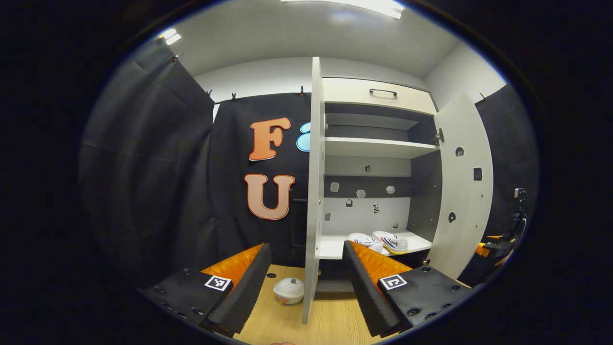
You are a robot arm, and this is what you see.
Operator: Between pixel (337, 284) and pixel (216, 184), which is at greater depth? Answer in a sentence.
Robot: Ranking pixel (337, 284) and pixel (216, 184) by depth, the farther comes out as pixel (216, 184).
Operator: What's the camera depth reading for pixel (181, 135)? Measure in centimeters. Roughly is fine. Answer in a sentence.
Robot: The photo places pixel (181, 135) at a depth of 66 cm.
Operator: How far away from the viewer does pixel (396, 138) sit? Measure in centimeters. Roughly is fine. Answer in a sentence.
Robot: Seen from the camera, pixel (396, 138) lies at a depth of 74 cm.
Operator: Can you tell me whether pixel (249, 219) or pixel (327, 281) is closer to the camera? Answer in a sentence.
Robot: Between pixel (249, 219) and pixel (327, 281), the one more in the foreground is pixel (327, 281).
Operator: Depth to pixel (202, 130), please. Measure in centimeters. Roughly is fine. Answer in a sentence.
Robot: The depth at pixel (202, 130) is 87 cm.
